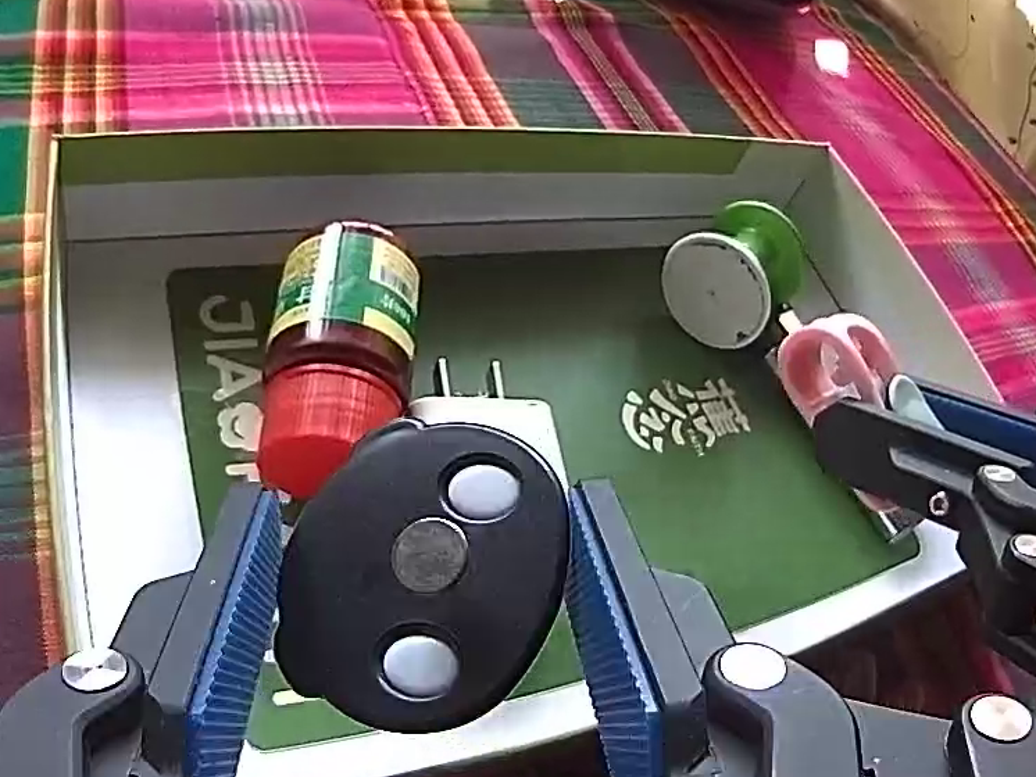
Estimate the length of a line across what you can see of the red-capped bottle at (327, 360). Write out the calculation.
True size: about 3.0 cm
Edge pixels: (264, 352), (411, 371)
Size in pixels = sqrt((411 - 264)^2 + (371 - 352)^2) = 148 px
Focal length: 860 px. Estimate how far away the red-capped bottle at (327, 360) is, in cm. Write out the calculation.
Distance from the camera = focal length * true size / size in pixels = 860 * 3.0 / 148 = 17.4 cm
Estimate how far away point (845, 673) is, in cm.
17.6
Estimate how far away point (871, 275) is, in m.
0.25
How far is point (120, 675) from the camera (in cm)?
7.6
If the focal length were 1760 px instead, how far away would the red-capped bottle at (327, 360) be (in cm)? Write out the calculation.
Distance from the camera = focal length * true size / size in pixels = 1760 * 3.0 / 148 = 35.7 cm
